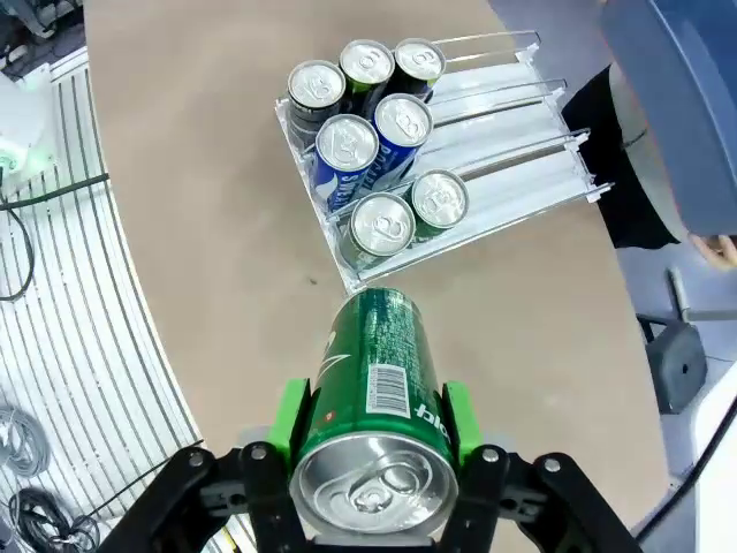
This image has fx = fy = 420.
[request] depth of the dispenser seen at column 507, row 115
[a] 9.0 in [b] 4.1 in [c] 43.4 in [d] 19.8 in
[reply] [d] 19.8 in
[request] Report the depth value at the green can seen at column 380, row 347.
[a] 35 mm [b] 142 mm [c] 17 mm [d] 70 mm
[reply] [b] 142 mm
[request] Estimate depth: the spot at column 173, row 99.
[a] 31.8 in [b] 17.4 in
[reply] [b] 17.4 in
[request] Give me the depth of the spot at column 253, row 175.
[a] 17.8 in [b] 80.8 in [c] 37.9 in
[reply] [a] 17.8 in
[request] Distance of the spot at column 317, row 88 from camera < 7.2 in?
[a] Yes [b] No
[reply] [b] No
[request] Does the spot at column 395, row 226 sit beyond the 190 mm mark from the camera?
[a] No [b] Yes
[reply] [b] Yes
